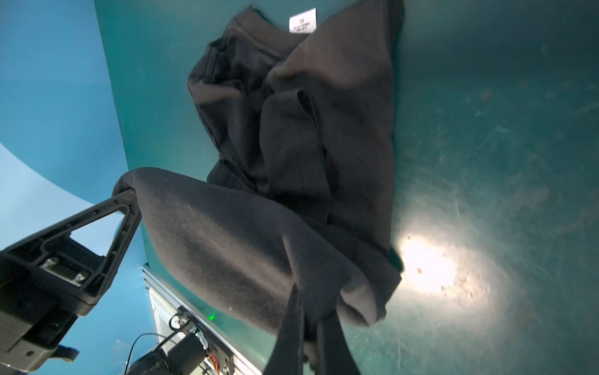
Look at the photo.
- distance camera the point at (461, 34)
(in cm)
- 14.0 cm
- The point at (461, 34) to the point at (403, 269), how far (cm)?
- 17.7 cm
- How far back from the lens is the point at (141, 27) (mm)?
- 360 mm
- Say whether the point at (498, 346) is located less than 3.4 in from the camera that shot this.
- no
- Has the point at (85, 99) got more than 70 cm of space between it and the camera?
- no
